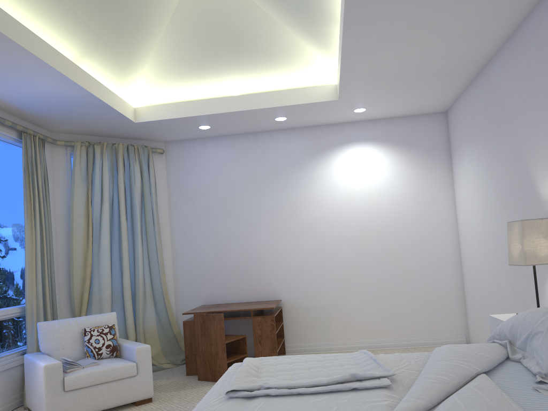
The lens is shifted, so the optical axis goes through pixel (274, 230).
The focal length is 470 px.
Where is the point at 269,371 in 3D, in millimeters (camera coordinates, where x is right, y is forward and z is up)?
(-19, 2194, -652)

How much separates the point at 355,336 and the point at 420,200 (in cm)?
164

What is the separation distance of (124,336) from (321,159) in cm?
284

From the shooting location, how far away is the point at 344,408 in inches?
65.2

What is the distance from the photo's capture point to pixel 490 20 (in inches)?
121

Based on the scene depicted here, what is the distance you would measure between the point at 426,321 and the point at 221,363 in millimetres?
2272

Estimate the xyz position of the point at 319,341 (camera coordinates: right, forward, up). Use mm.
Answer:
(495, 5191, -1207)

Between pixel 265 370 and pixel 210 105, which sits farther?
pixel 210 105

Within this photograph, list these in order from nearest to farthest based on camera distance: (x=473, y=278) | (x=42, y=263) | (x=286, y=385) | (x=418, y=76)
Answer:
(x=286, y=385), (x=418, y=76), (x=42, y=263), (x=473, y=278)

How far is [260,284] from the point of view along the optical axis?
5296 millimetres

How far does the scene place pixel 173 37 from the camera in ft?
13.7

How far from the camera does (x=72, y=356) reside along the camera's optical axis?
149 inches

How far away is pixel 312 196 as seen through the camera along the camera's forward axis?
5274mm

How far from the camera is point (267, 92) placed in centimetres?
453

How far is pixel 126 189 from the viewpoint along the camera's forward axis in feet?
16.7

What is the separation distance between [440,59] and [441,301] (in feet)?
8.39

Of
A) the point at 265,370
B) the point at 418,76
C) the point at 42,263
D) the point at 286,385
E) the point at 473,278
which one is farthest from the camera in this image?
the point at 473,278

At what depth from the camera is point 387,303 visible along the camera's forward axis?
513 cm

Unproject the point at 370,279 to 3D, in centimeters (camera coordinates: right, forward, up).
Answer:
(105, 516, -52)

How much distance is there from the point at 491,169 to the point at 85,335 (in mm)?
3603

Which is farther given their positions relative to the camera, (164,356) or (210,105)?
(164,356)

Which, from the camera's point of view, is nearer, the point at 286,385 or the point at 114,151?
the point at 286,385

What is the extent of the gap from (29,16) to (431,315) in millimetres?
4473
